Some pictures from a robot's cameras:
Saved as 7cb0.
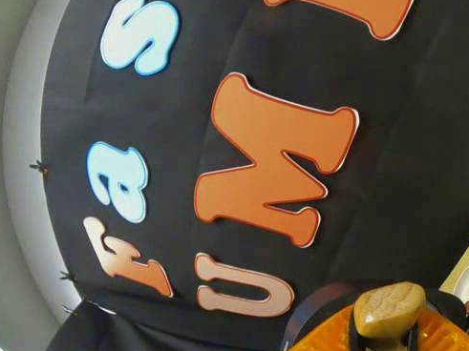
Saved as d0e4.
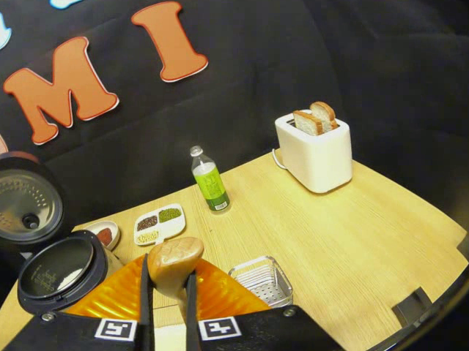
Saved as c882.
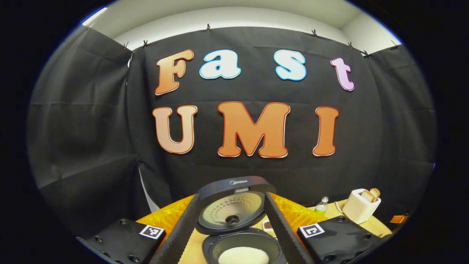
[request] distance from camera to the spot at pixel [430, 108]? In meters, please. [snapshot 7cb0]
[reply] Around 0.510 m
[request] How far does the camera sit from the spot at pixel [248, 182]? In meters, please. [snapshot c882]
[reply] Around 0.280 m
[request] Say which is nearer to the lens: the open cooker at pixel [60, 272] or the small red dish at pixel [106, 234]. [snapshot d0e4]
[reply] The open cooker
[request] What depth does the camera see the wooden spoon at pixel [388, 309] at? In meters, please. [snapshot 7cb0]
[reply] Around 0.099 m
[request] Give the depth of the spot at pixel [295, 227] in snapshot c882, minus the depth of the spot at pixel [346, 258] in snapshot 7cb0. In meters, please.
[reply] -0.638 m
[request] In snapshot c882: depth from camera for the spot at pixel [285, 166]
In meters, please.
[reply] Around 0.701 m
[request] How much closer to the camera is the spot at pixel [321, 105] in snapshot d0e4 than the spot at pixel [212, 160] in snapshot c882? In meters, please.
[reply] 0.238 m
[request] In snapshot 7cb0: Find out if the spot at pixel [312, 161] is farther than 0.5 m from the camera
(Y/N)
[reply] Y
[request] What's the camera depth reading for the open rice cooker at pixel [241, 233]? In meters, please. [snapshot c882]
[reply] Around 0.328 m
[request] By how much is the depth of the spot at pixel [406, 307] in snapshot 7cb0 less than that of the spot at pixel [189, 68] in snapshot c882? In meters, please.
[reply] 0.628 m
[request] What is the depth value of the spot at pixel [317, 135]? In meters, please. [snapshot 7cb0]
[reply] Around 0.606 m
